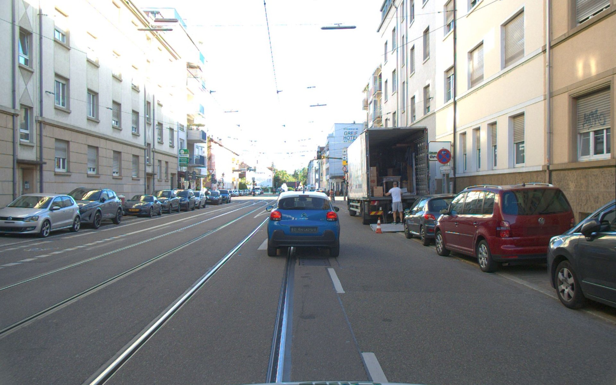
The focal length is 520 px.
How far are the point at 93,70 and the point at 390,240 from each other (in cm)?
2354

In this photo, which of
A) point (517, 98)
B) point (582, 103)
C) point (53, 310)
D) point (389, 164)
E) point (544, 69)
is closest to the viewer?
point (53, 310)

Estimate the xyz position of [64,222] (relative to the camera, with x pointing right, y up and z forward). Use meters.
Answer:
(-9.17, -1.15, 19.16)

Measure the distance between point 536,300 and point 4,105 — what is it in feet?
73.5

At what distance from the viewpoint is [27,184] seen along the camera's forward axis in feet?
80.0

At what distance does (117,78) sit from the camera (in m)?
35.6

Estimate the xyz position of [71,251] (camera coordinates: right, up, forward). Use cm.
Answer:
(-626, -153, 1340)

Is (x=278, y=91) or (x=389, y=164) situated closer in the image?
(x=278, y=91)

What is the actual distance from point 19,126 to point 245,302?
20.5m

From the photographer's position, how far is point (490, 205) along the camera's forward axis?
10243mm

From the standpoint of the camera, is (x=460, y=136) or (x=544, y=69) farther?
(x=460, y=136)

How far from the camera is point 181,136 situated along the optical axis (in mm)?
54951

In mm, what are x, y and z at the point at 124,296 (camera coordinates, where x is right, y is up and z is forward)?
(-2703, -1464, 7407)

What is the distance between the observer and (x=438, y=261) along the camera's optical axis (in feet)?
37.9

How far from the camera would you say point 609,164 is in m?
12.6

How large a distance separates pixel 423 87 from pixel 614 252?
26.2m

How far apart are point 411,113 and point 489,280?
26.8 m

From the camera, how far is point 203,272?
31.9ft

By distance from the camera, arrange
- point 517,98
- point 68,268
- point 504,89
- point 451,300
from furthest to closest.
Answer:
point 504,89, point 517,98, point 68,268, point 451,300

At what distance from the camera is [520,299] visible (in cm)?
750

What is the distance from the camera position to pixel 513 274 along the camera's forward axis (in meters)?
9.51

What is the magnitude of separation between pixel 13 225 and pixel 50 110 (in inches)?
428

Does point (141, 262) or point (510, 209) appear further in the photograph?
point (141, 262)
